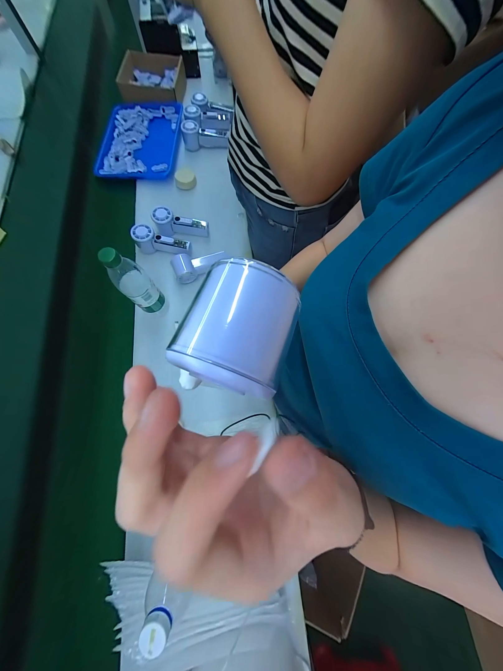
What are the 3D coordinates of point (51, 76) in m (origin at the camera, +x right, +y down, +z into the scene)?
(-0.856, -1.109, 0.929)

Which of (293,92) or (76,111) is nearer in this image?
(293,92)

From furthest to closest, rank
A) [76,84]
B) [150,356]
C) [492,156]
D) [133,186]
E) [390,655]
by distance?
[390,655] → [76,84] → [133,186] → [150,356] → [492,156]

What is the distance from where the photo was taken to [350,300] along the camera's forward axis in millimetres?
171

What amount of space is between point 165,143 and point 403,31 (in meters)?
0.818

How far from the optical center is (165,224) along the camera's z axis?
0.616m

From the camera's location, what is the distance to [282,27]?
0.249 m

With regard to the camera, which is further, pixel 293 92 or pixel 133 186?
pixel 133 186

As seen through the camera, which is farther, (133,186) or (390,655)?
(390,655)

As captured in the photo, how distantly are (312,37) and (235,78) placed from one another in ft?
0.303

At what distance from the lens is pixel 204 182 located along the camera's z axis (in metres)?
0.767

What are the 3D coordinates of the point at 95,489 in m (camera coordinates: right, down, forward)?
(-0.755, 0.745, 1.048)

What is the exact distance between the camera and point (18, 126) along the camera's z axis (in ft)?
2.550

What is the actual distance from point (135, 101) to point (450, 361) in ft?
3.896

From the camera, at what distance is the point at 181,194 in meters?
0.760

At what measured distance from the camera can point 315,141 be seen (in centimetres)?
26.2

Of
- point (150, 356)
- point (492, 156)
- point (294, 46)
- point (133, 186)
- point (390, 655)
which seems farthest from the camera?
point (390, 655)

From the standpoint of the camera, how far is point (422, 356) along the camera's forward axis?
0.468 feet

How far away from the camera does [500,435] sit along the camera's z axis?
110mm

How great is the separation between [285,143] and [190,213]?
24.10 inches

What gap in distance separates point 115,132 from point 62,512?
151.0 centimetres

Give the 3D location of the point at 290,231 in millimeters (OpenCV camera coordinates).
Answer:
(84, -224, 468)

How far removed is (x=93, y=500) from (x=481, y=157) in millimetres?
1530
